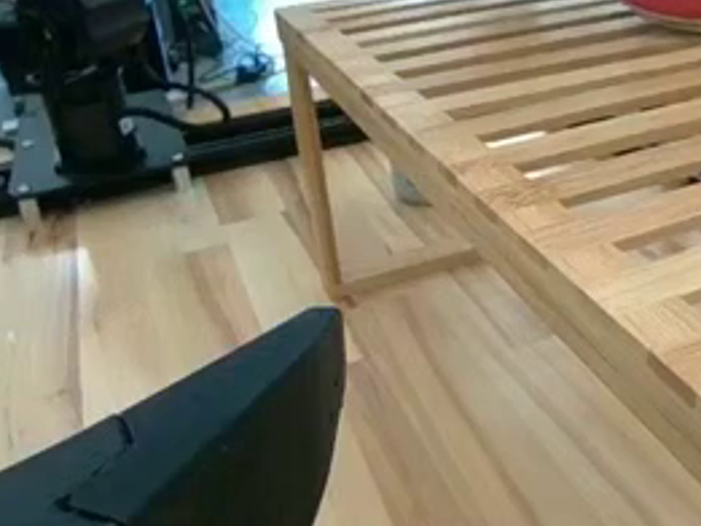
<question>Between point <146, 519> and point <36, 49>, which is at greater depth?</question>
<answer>point <36, 49></answer>
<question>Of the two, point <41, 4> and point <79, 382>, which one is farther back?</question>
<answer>point <41, 4></answer>
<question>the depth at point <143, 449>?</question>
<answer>74 mm</answer>
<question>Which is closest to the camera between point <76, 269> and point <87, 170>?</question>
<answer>point <76, 269></answer>
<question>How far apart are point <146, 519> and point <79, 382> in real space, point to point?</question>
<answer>438 mm</answer>
